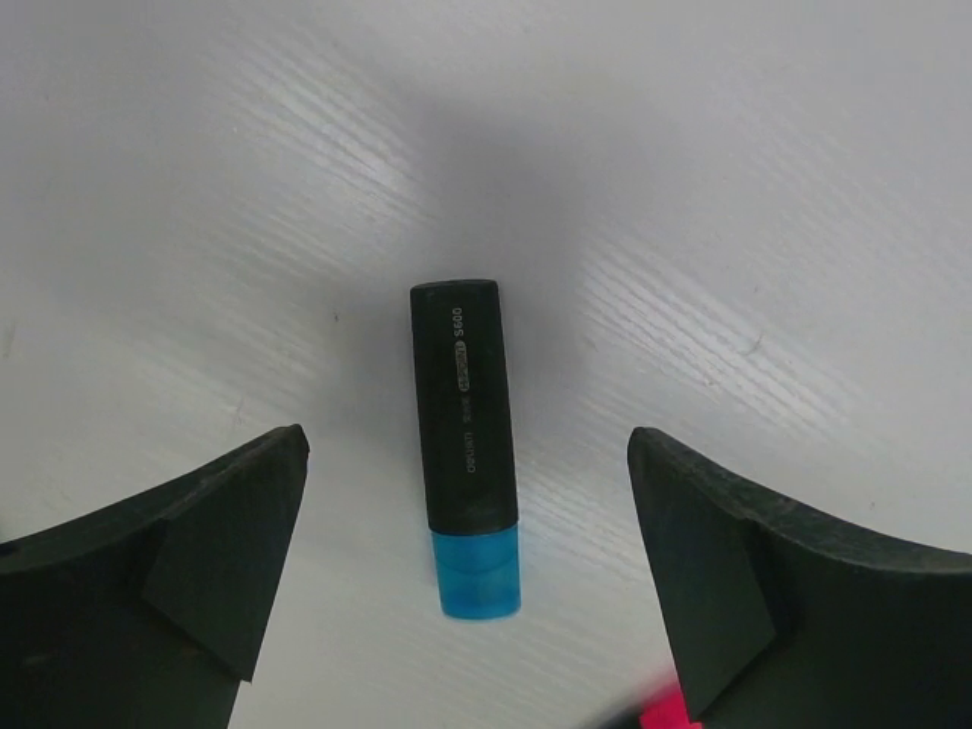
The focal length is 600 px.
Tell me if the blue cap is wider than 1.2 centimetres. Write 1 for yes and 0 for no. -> 1
